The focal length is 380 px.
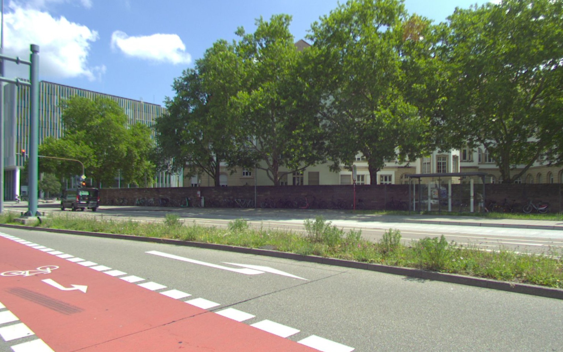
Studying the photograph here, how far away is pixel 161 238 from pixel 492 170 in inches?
2557

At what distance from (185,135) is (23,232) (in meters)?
20.3

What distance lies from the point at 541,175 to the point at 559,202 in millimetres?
36311

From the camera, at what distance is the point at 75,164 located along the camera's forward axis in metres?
53.5

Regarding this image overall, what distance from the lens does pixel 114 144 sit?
2163 inches

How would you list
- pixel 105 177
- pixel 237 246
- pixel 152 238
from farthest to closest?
pixel 105 177
pixel 152 238
pixel 237 246

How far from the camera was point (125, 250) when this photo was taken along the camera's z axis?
9621 mm

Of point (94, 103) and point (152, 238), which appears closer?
point (152, 238)

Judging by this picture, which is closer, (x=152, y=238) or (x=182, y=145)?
(x=152, y=238)

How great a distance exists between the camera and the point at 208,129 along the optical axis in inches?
1389

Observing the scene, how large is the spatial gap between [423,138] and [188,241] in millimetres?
22284

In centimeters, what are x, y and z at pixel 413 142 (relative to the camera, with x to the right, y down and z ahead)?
(884, -219, 2490)

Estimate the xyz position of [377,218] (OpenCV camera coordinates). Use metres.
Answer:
(5.87, 2.50, 22.70)

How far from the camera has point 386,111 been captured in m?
25.5

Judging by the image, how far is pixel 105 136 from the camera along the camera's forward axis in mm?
54162

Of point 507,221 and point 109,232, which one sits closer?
point 109,232

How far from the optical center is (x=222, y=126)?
111ft

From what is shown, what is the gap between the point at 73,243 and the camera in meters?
11.1

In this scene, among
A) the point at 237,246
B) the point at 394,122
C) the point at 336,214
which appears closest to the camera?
the point at 237,246

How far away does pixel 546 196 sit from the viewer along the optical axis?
91.5ft

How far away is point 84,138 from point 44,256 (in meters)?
51.6

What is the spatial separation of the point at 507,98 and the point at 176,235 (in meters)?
23.1

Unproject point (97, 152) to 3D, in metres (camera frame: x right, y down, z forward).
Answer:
(-24.99, -3.05, 53.69)
